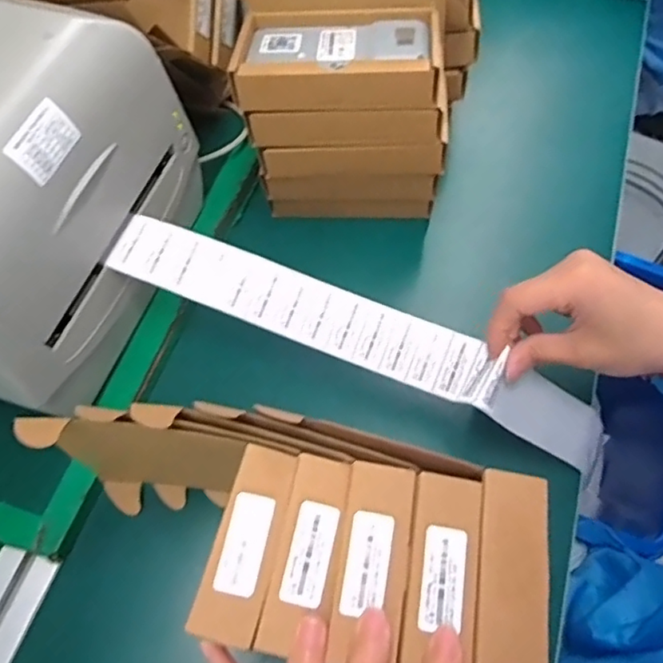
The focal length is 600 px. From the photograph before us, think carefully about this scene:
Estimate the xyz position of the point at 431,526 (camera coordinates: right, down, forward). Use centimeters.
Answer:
(4.2, 8.1, 25.1)

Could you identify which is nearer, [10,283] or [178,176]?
[10,283]

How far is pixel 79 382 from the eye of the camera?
38.1 cm

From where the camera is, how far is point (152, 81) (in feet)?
1.22

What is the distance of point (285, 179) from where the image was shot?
0.45 m

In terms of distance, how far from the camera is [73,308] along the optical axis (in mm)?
358

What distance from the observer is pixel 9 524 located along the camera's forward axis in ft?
1.21

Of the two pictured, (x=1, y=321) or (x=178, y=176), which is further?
(x=178, y=176)

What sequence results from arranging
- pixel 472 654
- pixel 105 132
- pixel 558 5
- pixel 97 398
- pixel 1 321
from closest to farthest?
pixel 472 654 → pixel 1 321 → pixel 105 132 → pixel 97 398 → pixel 558 5

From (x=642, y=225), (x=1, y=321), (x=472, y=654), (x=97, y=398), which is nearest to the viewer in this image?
(x=472, y=654)

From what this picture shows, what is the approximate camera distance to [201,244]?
1.254 feet

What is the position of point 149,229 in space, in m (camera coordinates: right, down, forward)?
(-0.115, -0.064, 0.381)

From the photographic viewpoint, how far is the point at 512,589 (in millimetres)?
242

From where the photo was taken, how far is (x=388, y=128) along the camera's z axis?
1.326 ft

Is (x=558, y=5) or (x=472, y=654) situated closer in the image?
(x=472, y=654)

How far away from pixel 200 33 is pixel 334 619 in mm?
412

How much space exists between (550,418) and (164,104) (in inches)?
12.51

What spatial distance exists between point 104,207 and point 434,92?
0.22 meters

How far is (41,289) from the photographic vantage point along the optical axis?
332 mm

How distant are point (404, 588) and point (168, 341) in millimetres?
261

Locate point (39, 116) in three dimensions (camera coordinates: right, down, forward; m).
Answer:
(-0.146, -0.108, 0.302)

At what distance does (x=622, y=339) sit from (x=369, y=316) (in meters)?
0.15

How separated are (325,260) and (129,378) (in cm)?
18.7
